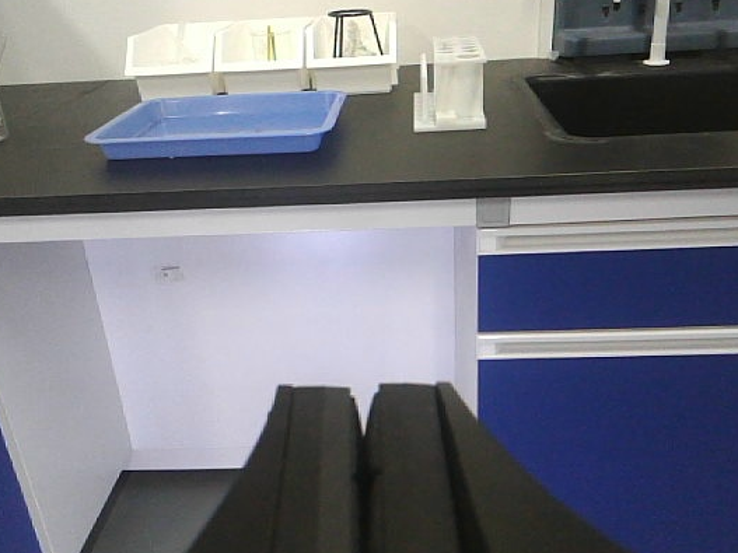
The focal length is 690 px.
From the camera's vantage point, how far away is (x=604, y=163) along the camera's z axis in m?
0.776

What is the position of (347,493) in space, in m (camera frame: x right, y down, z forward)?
(-0.003, 0.027, 0.086)

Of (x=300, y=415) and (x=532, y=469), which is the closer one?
(x=300, y=415)

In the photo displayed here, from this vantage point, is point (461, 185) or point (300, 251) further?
point (300, 251)

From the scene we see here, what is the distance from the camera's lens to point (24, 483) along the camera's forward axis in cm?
105.0

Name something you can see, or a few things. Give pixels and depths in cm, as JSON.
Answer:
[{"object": "rack", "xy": [454, 83], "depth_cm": 94.4}]

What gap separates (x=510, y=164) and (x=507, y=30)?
70.9 cm

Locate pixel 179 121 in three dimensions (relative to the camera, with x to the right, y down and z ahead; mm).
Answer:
(-303, -250, 1090)

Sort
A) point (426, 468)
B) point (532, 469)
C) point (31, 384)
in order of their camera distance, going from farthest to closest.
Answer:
point (31, 384)
point (532, 469)
point (426, 468)

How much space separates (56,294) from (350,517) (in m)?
1.179

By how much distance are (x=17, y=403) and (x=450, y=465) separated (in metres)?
1.087

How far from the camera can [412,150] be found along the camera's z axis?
34.42 inches

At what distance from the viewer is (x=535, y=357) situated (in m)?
0.874

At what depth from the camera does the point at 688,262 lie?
80.9cm

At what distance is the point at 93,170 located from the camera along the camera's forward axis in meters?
0.882

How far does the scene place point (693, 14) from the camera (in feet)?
4.362

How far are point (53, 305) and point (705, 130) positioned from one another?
3.835ft

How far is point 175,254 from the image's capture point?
123.7cm
